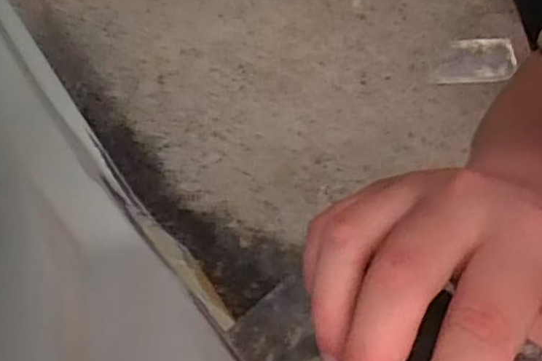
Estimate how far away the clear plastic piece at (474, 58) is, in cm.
90.4
